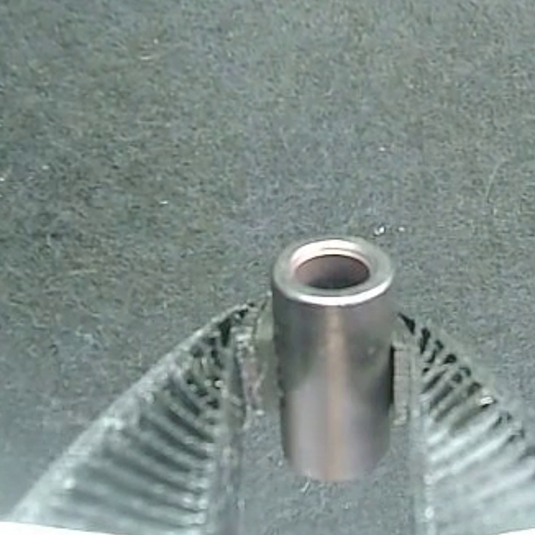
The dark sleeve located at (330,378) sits 114mm from the camera.
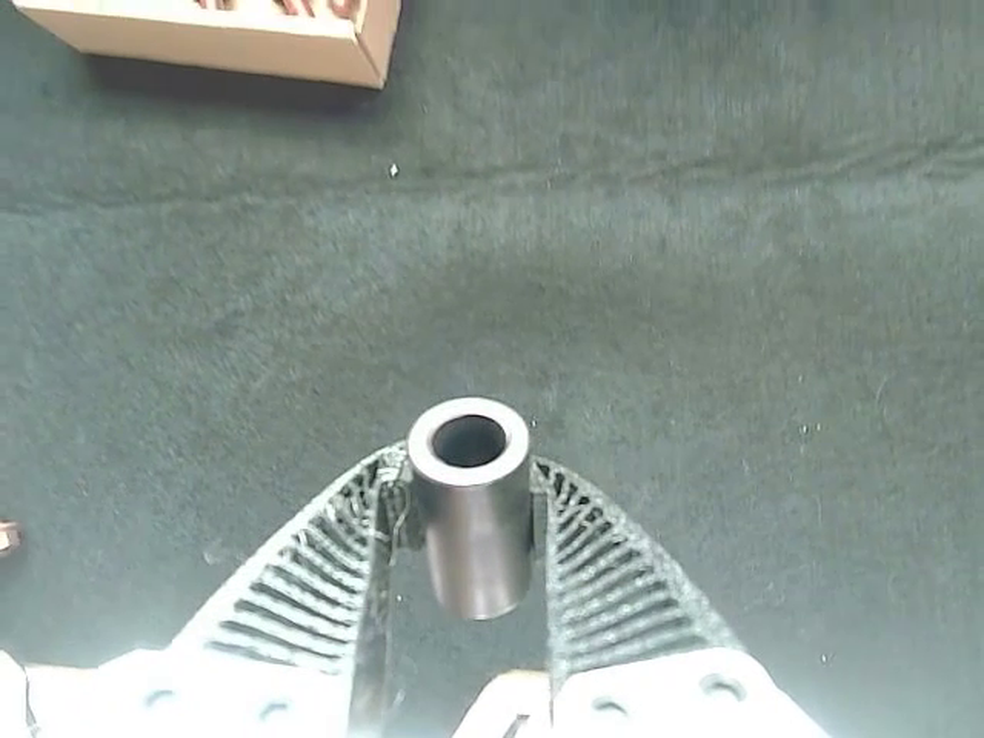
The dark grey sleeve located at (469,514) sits 115mm from the camera.
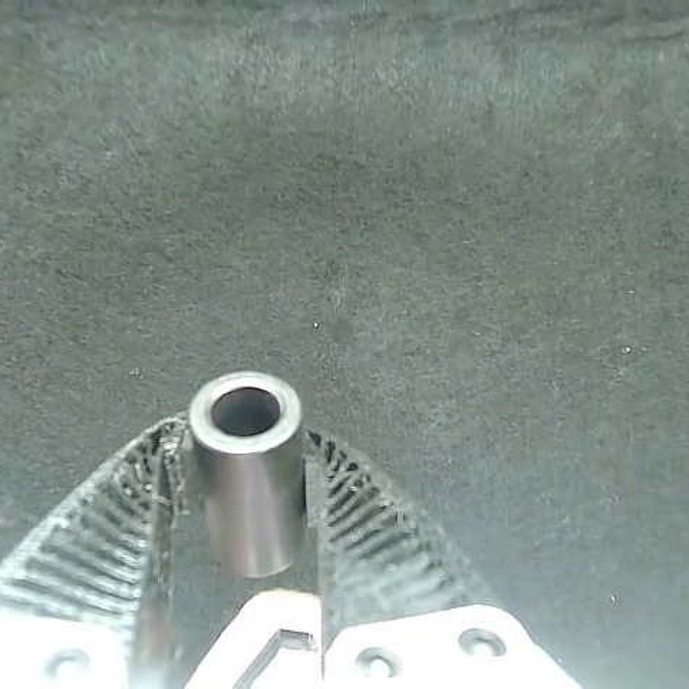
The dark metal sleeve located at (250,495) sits 117mm from the camera.
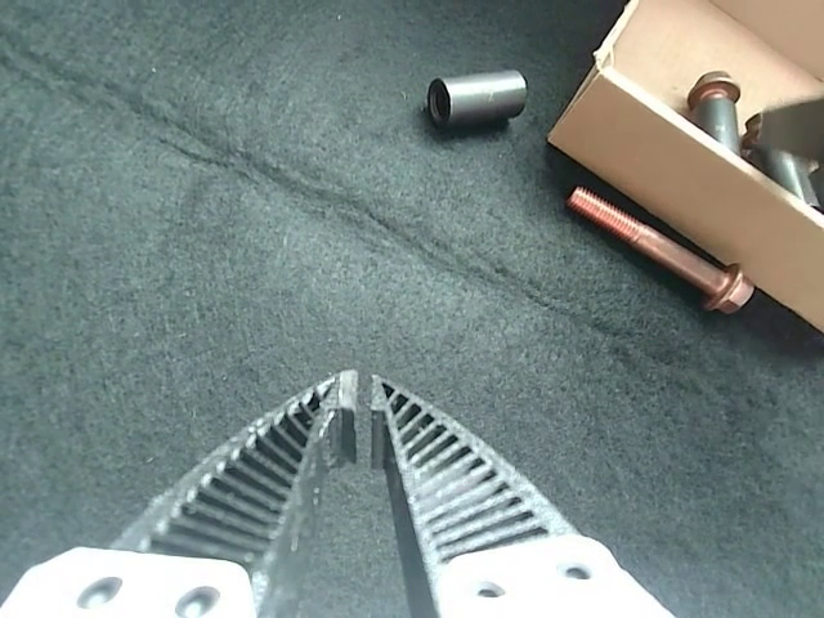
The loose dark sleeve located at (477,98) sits 215mm from the camera.
